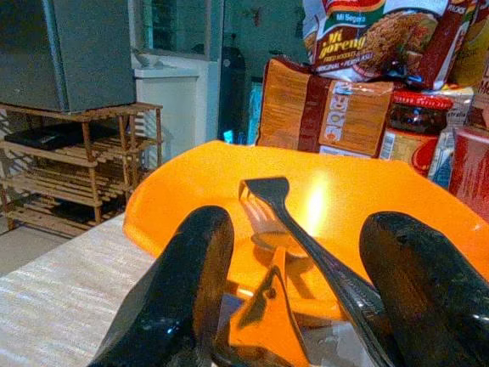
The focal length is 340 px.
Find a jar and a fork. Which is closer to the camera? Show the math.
Jar: at (418, 115), depth ≈ 33.6 cm
Fork: at (361, 302), depth ≈ 9.5 cm
Depths: 9.5 < 33.6
Closer: fork
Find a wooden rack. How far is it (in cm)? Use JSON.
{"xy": [91, 173], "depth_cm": 127.2}
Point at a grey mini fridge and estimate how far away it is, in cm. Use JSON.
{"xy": [64, 48], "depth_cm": 114.6}
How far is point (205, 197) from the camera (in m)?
0.226
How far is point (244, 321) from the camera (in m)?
0.092
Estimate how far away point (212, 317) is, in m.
0.079
